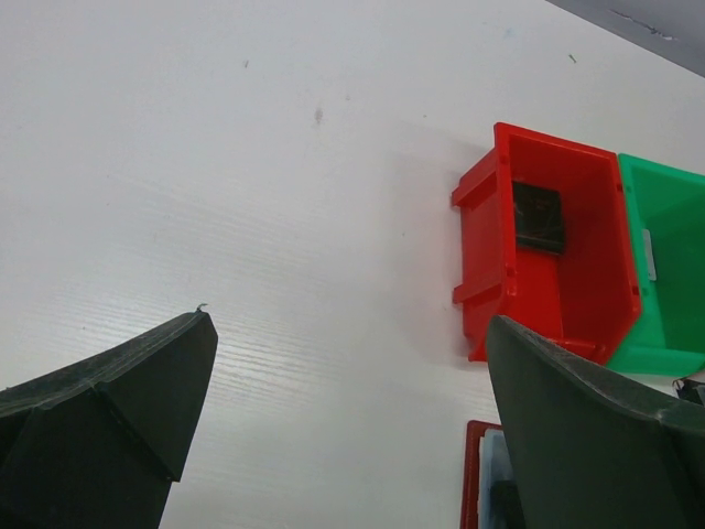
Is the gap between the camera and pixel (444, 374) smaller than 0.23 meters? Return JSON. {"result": false}
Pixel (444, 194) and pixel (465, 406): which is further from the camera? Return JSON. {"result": "pixel (444, 194)"}
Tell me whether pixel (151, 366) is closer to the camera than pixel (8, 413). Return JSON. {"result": false}
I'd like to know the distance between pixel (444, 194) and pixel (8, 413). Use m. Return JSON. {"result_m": 0.391}
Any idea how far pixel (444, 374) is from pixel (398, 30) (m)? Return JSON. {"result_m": 0.334}
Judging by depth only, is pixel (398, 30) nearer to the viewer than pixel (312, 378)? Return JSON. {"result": false}
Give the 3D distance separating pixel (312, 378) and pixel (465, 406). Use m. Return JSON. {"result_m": 0.125}
